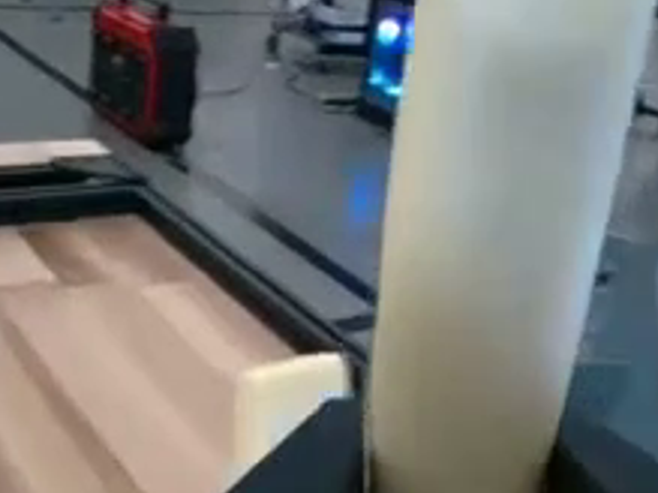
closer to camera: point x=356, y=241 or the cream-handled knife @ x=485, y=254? cream-handled knife @ x=485, y=254
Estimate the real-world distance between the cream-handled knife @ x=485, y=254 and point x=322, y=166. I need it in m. 3.32
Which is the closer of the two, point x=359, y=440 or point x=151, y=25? point x=359, y=440
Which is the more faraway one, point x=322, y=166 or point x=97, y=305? point x=322, y=166
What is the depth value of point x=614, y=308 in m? 0.37
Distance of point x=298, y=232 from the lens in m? 2.80
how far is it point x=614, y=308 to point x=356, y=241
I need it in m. 2.42
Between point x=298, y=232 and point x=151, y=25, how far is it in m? 0.88
